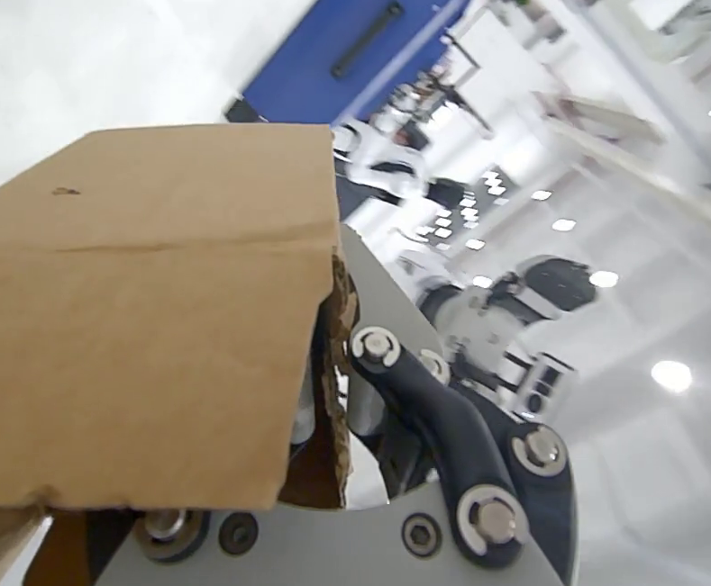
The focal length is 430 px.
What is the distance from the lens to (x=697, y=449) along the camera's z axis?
17.471 ft

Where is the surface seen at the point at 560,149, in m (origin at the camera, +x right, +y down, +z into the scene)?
(3.583, -2.479, 7.390)

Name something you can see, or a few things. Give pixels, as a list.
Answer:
- carton (64, 324)

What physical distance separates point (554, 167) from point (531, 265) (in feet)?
26.95

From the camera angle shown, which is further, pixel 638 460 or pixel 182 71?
pixel 638 460

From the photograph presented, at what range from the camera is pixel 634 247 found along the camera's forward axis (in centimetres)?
674.4

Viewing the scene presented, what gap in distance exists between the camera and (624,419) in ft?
19.94

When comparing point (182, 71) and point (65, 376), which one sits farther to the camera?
point (182, 71)

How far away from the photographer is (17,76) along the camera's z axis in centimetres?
24.3

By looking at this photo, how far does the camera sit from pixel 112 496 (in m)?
0.05

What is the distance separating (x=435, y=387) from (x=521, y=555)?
2.9cm

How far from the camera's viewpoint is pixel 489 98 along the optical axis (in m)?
6.96

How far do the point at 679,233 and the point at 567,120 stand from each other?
2588mm

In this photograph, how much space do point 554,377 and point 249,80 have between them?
1.869 ft

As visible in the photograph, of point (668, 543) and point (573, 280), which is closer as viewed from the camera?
point (573, 280)

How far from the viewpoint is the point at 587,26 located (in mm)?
5219

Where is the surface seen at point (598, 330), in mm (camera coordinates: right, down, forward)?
(3641, 555, 6731)

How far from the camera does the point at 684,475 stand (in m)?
5.33
